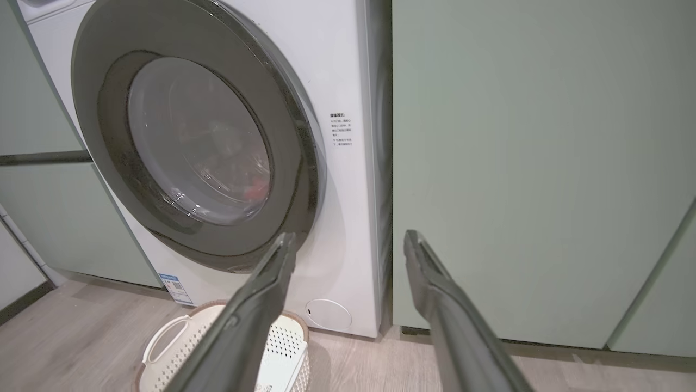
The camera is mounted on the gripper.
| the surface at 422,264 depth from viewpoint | 9 cm |
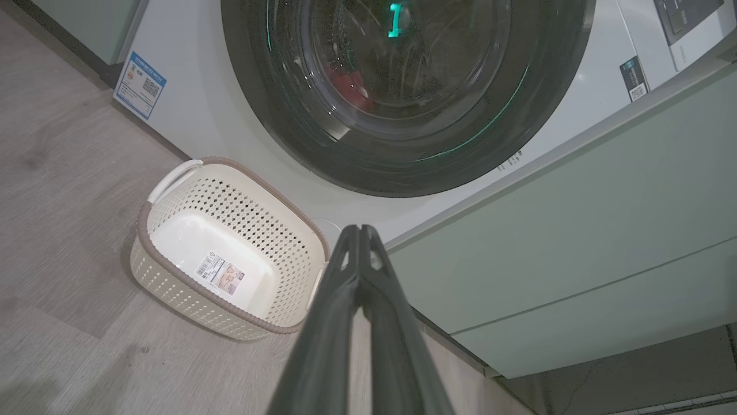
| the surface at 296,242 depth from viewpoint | 60 cm |
